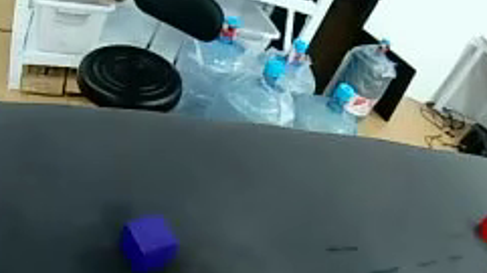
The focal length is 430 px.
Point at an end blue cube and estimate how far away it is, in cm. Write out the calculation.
Pixel: (150, 243)
Opposite edges: (136, 219), (161, 268)
Size in pixels = sqrt((161 - 136)^2 + (268 - 219)^2) = 55 px
Actual size: about 4.1 cm
Depth = focal length * actual size / size in pixels = 430 * 4.1 / 55 = 32.1 cm
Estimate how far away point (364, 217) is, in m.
0.477
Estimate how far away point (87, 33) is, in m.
1.362
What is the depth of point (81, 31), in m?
1.349
